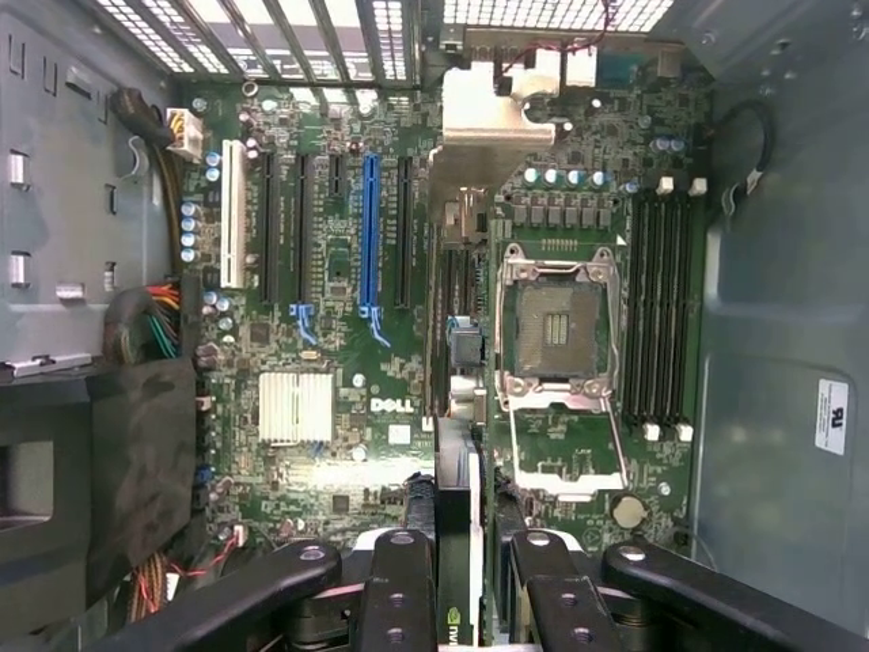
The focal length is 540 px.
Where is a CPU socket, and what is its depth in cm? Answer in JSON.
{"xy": [557, 318], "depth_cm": 32.9}
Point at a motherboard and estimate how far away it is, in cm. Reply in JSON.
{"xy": [315, 241], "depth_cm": 32.5}
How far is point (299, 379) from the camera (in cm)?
32.6
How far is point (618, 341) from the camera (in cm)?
33.0
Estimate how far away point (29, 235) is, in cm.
21.1
